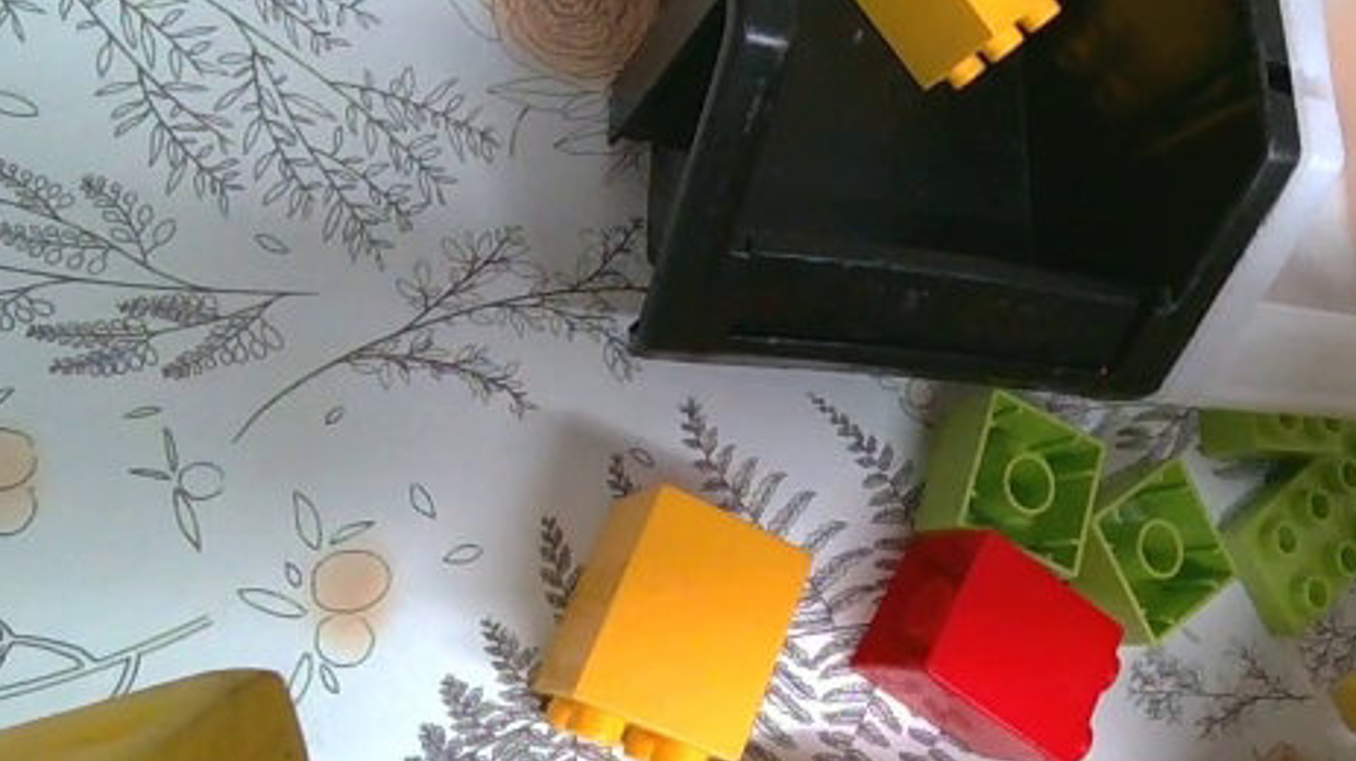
Q: Estimate the real-world distance between the red cube @ (988, 642) and the yellow brick @ (675, 624). Measure in mm. Leave out the unit.
A: 63
Q: Does the yellow brick @ (675, 624) surpass 18 mm in width?
A: yes
Q: Work out how far the red cube @ (988, 642) is from the camera's viewpoint. Measure in mm. Leave out the unit.
A: 220
Q: camera to the yellow brick @ (675, 624) distance pls
Measure in mm. Leave out the unit.
A: 193
